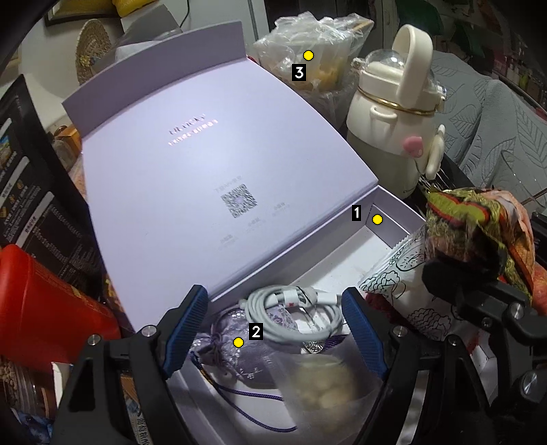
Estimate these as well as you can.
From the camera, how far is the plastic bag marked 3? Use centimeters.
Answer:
about 17.3 centimetres
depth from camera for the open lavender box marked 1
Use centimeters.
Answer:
about 18.3 centimetres
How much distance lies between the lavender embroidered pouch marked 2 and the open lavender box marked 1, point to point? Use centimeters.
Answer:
about 15.9 centimetres
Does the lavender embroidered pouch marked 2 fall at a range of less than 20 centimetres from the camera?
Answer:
yes
